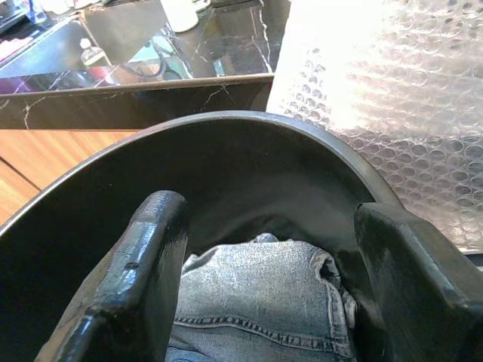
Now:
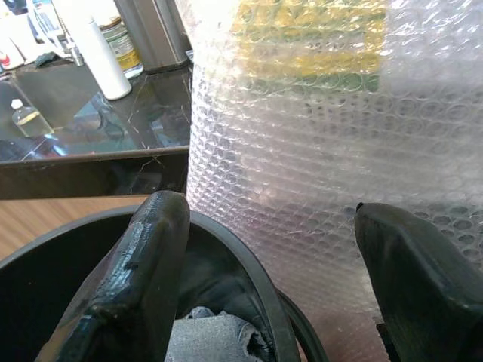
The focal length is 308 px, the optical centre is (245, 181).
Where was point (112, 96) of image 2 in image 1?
[181, 28]
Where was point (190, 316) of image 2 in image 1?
[255, 241]
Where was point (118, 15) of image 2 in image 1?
out of view
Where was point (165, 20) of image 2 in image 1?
out of view
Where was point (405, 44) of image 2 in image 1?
out of view
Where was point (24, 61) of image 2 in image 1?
[92, 1]
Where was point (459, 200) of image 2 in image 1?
out of view
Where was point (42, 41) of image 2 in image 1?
out of view
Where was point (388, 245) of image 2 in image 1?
on the gripper
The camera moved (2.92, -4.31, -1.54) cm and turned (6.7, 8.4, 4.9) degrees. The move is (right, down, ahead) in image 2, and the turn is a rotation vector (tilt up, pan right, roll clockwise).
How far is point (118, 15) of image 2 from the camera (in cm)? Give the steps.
Match in image 1: out of view, so can't triangulate
Estimated depth ~ 61.7 cm
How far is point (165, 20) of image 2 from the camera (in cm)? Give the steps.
Match in image 1: out of view, so can't triangulate
Estimated depth ~ 60.2 cm
